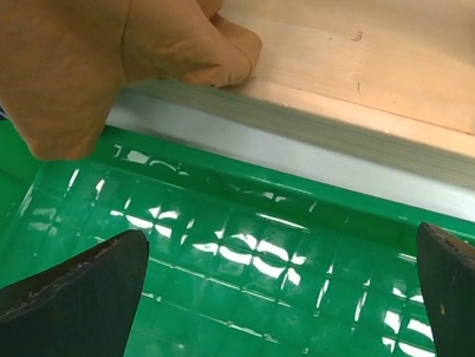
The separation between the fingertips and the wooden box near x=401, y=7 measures 308 mm.
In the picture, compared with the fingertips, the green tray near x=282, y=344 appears lower.
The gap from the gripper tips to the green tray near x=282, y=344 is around 187 mm.
